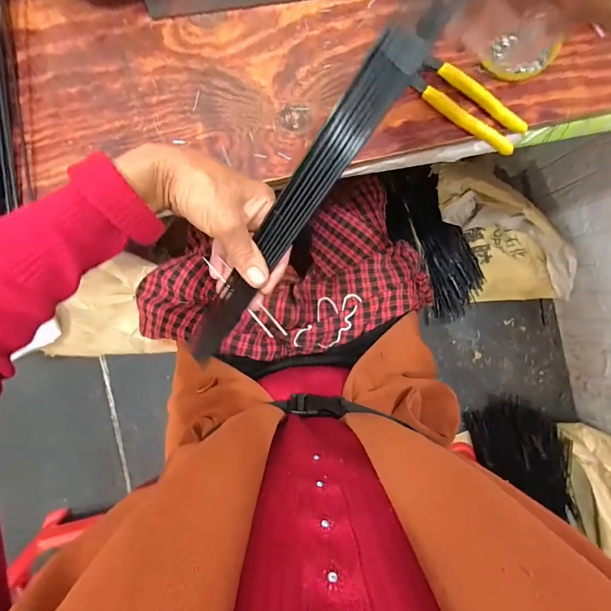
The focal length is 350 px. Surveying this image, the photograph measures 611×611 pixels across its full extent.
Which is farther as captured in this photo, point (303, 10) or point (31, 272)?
point (303, 10)

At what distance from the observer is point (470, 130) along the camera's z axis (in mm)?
362

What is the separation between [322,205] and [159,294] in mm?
302

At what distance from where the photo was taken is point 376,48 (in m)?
0.241

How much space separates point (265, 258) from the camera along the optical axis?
0.305m

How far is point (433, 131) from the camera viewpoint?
0.363 meters

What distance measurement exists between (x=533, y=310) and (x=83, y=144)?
1.251 meters

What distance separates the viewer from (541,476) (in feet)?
3.215

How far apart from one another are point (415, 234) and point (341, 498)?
1.012 m

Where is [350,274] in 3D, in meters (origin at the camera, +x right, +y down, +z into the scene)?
(0.067, -0.046, 0.518)

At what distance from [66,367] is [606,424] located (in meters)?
1.598

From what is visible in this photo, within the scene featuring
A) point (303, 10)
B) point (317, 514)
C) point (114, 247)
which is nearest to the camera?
point (317, 514)

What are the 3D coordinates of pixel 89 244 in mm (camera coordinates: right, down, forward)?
(-154, -44, 251)

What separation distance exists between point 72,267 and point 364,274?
1.227 feet

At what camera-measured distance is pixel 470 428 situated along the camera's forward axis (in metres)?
1.111

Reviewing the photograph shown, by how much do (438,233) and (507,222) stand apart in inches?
7.69

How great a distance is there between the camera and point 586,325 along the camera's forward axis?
1039 mm

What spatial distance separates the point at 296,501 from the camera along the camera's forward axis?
0.199m

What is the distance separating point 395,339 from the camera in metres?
0.496

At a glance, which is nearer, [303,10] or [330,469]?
[330,469]

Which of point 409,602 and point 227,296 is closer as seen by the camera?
point 409,602

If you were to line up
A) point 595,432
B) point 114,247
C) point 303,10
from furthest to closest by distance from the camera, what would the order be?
1. point 595,432
2. point 303,10
3. point 114,247

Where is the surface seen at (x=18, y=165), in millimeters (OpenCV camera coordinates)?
(-293, -143, 359)
